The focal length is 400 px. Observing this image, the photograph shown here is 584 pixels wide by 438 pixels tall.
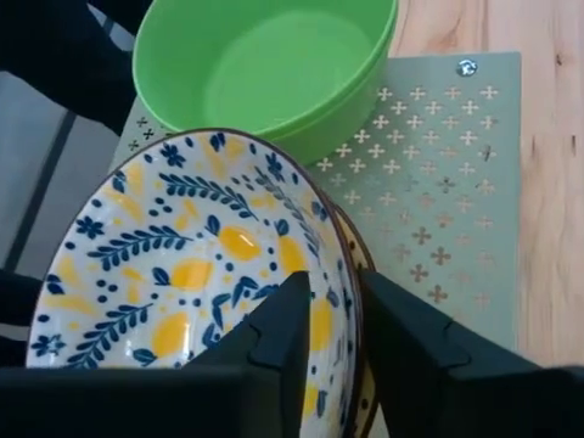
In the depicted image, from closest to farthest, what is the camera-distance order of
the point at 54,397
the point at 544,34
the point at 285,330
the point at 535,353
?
the point at 54,397 < the point at 285,330 < the point at 535,353 < the point at 544,34

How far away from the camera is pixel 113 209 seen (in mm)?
138

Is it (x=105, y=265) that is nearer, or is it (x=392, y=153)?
(x=105, y=265)

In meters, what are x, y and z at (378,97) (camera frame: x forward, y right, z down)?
(0.195, 0.043, -0.060)

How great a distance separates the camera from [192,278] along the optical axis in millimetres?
147

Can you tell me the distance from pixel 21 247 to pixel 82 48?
3.249ft

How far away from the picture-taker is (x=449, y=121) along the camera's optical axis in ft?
0.588

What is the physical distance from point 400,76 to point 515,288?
114 mm

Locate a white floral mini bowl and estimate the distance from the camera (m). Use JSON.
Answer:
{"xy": [190, 268], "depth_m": 0.148}

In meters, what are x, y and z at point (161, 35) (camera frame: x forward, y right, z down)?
(0.186, -0.061, -0.086)

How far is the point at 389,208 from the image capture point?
174 millimetres

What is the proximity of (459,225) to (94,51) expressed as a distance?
32.42 inches

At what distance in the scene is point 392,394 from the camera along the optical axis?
0.262 ft

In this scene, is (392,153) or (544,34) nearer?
(392,153)

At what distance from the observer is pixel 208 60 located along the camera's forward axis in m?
0.210

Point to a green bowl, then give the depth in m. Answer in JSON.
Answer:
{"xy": [275, 61], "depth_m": 0.208}

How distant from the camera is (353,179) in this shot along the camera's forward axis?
18.4cm

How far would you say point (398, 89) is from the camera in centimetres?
19.3

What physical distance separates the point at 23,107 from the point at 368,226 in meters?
2.028
